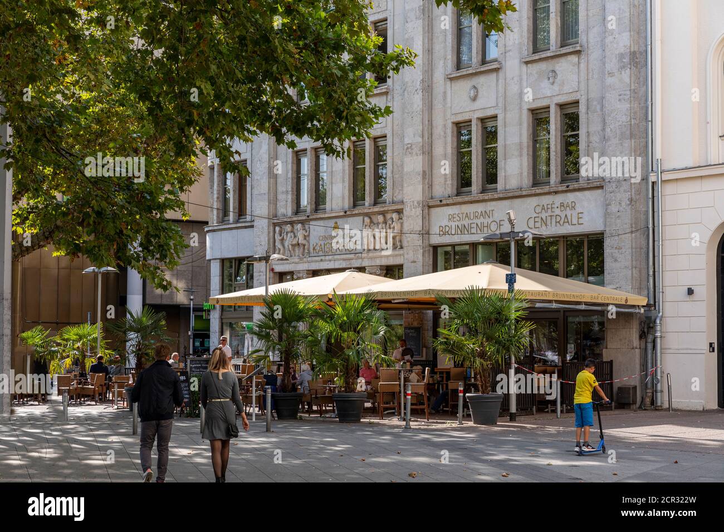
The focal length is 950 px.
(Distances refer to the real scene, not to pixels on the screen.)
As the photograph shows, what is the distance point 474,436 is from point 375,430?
212cm

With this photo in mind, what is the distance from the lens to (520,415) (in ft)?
67.7

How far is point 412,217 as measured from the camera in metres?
29.2

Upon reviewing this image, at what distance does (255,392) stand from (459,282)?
17.7 feet

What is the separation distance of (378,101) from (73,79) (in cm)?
1114

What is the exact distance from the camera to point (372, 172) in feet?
102

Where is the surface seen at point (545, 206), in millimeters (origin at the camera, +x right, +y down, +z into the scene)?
(5013, -1635, 25875)

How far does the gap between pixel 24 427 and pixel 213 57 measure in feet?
28.8

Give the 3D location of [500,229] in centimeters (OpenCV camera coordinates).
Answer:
(393, -103, 2688)

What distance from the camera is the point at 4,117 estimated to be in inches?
617

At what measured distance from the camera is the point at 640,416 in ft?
70.0

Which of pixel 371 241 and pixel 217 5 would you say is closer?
pixel 217 5

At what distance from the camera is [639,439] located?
16094mm

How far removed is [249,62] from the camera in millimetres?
14219

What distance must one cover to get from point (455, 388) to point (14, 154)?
10.3 meters

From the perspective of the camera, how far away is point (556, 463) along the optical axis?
42.4ft

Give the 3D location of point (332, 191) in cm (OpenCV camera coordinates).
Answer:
(-102, -254, 3234)

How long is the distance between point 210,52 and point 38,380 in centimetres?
1679

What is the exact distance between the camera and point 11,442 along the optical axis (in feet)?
50.5

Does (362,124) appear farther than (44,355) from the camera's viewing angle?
No
